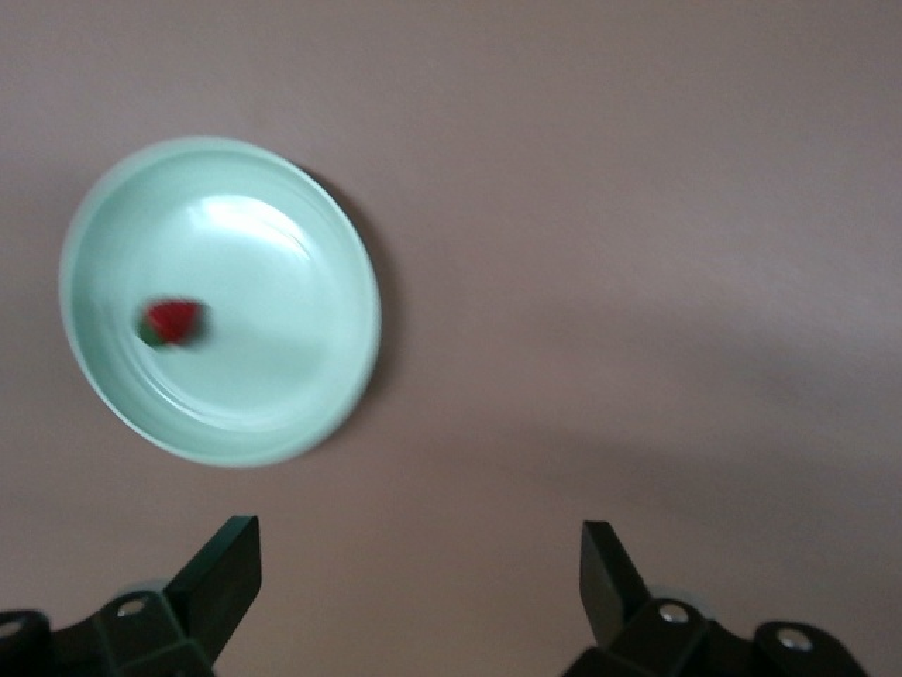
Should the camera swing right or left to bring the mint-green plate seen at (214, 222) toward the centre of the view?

left

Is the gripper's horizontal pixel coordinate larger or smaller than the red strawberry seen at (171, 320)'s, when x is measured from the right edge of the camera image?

smaller

